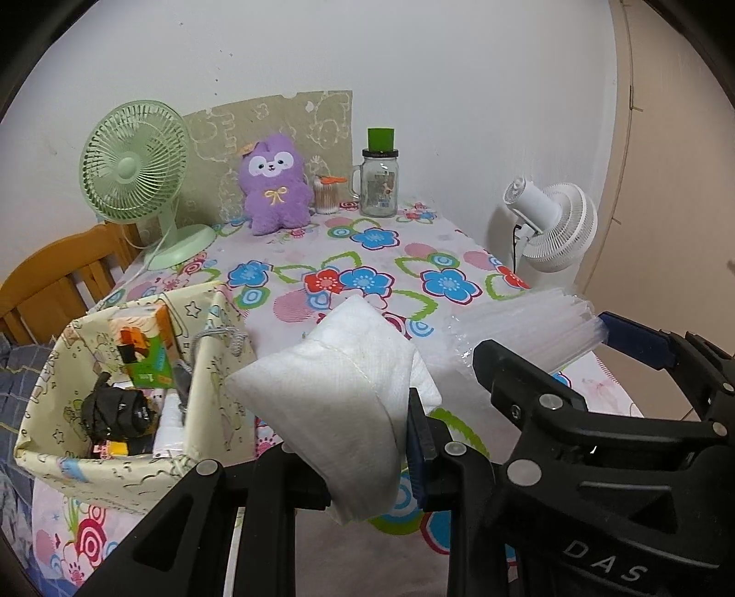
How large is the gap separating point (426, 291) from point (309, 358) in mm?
282

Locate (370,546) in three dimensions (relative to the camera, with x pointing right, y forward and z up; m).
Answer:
(0.000, 0.141, -0.146)

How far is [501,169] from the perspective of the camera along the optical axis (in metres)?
0.696

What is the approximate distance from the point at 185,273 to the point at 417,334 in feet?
1.280

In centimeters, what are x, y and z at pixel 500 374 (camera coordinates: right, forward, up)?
(4.5, 9.0, -1.9)

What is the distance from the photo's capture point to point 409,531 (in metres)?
0.149

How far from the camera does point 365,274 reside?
383 mm

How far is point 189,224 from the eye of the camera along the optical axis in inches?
21.77

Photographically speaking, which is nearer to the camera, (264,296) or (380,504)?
(380,504)

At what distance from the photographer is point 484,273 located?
391mm

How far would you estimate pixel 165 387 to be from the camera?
0.635 ft

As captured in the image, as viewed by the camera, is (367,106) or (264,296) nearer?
(264,296)

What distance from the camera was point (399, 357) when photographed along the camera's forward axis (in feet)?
0.376

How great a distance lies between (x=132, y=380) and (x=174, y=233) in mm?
397

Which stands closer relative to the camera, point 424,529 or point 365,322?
point 365,322

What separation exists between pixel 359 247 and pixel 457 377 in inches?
10.93

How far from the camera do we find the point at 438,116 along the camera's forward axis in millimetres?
559
